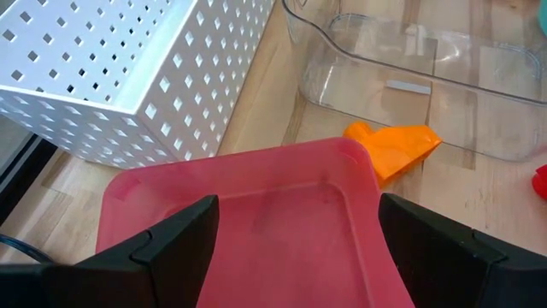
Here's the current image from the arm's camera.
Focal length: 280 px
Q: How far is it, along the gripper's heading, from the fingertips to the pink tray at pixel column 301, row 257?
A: around 87 mm
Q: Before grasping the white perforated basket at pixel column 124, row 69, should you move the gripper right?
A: no
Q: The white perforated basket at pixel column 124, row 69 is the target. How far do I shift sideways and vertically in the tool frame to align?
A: 184 mm left, then 42 mm up
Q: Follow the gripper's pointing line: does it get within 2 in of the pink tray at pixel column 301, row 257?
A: no
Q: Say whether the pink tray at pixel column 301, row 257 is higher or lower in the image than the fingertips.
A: lower
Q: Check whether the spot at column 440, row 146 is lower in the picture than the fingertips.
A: no
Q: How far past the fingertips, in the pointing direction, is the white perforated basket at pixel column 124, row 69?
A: around 232 mm
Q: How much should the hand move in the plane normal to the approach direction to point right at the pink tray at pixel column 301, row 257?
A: 10 mm right, then 98 mm down
